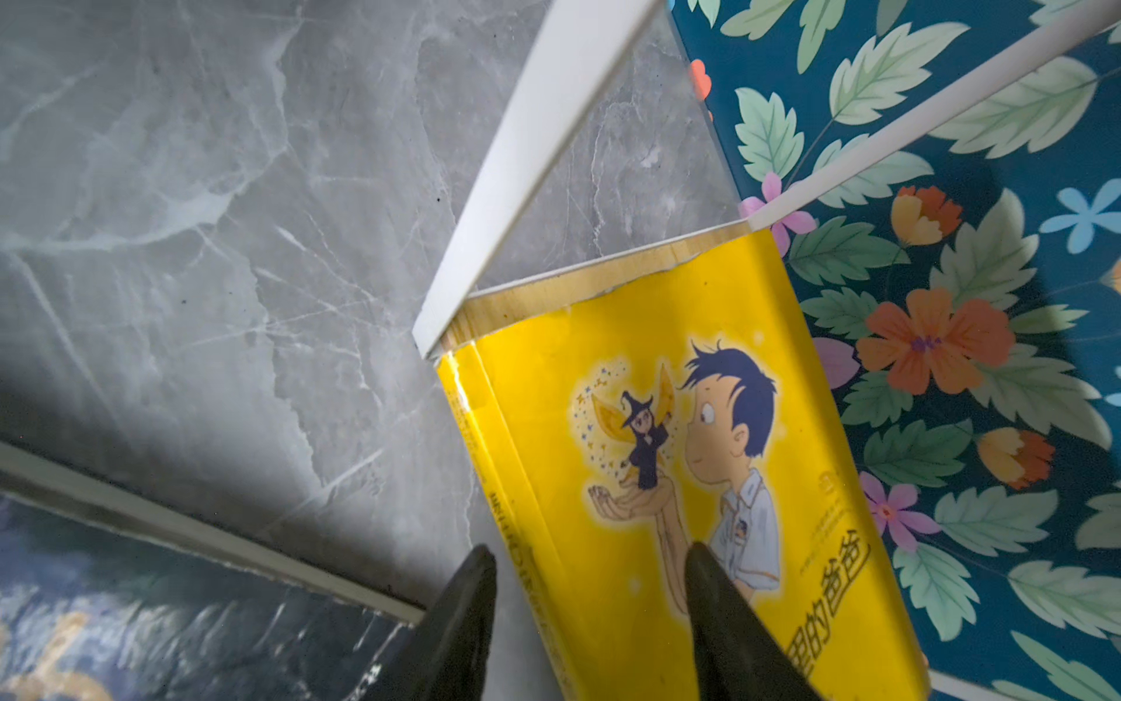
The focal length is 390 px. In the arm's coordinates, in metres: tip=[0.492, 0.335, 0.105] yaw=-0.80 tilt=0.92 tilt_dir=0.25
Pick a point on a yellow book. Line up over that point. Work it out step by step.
Yellow book: pixel (644, 410)
Going straight down, the gripper lands at: (542, 549)
Gap right in the image ≈ 0.034 m
Gap up in the image ≈ 0.038 m
Image right, in the arm's axes = (cos(yaw), sin(yaw)) = (cos(-0.80), sin(-0.80)) = (0.697, -0.717)
Image up, in the arm's axes = (-sin(yaw), cos(yaw)) = (0.717, 0.697)
Move = gap right * image right + gap up * image up = 0.034 * (0.697, -0.717) + 0.038 * (0.717, 0.697) = (0.051, 0.002) m
Target = tip + move = (0.492, 0.335) + (0.051, 0.002) = (0.543, 0.337) m
Length of the move = sqrt(0.051^2 + 0.002^2) = 0.051 m
Lined up to begin with (within 0.02 m)? 0.051 >= 0.02, so no
